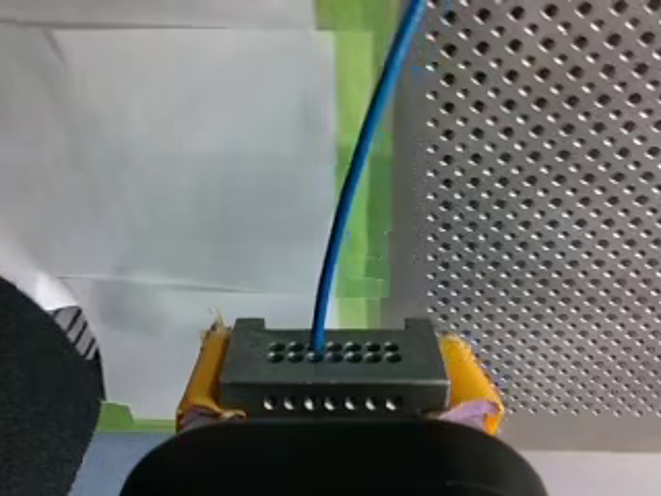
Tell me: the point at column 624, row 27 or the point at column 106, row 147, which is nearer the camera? the point at column 624, row 27
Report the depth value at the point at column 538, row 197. 0.47 metres
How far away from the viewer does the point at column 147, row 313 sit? 0.62 metres
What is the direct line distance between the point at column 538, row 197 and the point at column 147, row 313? 0.38 metres
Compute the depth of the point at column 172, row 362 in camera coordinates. 0.64 metres
